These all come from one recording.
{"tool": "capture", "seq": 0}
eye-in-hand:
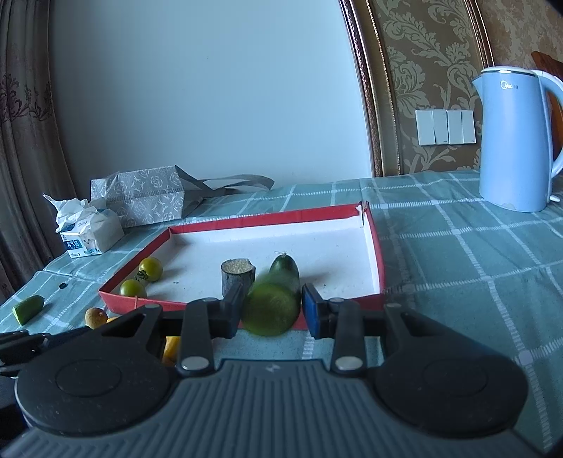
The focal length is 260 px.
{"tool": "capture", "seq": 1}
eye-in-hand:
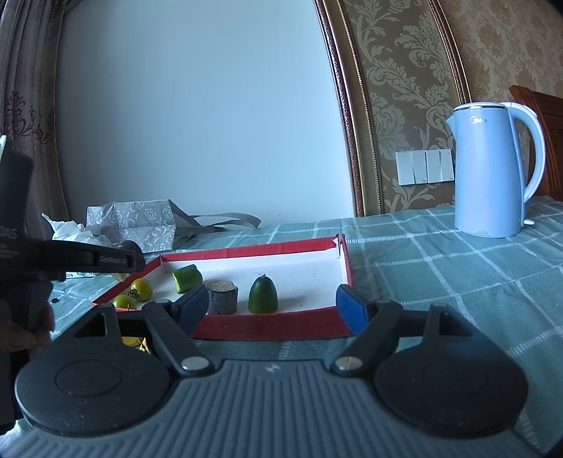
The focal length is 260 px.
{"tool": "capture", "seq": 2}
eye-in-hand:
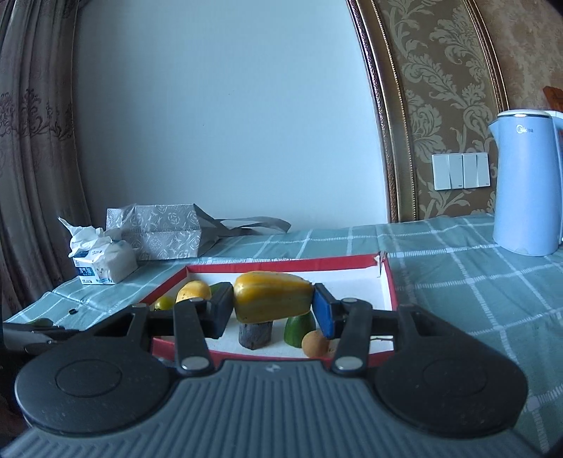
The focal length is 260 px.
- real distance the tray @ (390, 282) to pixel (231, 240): 43 cm.
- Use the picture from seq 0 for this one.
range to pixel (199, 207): 59 cm.
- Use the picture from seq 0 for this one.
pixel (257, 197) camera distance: 58 cm.
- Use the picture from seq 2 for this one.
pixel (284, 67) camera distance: 67 cm.
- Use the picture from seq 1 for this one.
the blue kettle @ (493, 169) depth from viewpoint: 31 cm.
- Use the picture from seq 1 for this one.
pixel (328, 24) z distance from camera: 55 cm.
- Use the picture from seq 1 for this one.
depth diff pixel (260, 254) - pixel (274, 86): -31 cm.
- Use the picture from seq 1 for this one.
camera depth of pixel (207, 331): 23 cm.
